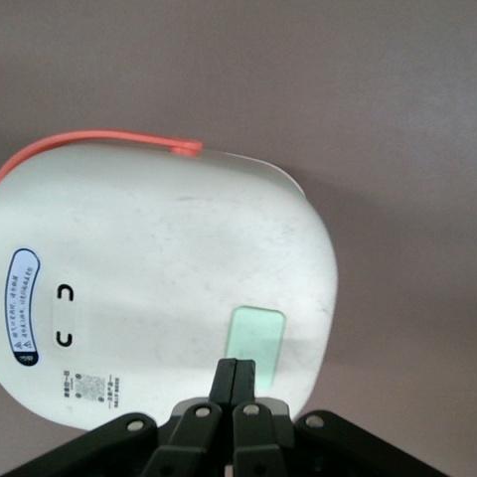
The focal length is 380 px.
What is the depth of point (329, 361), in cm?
39.4
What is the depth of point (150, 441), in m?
0.102
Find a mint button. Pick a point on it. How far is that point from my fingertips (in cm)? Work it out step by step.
Where the fingertips would meet: at (239, 370), depth: about 15.5 cm
Mint button: at (254, 343), depth: about 18.9 cm
Forward = object depth - fingertip depth = 18.9 - 15.5 = 3.4 cm
Right of the fingertips: about 0.5 cm
Down from the fingertips: about -0.2 cm
Straight-line distance = sqrt(forward^2 + right^2 + down^2) = sqrt(3.4^2 + 0.5^2 + (-0.2)^2) = 3.4 cm
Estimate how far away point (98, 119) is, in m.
0.343
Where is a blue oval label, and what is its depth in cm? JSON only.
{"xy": [24, 305], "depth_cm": 18.8}
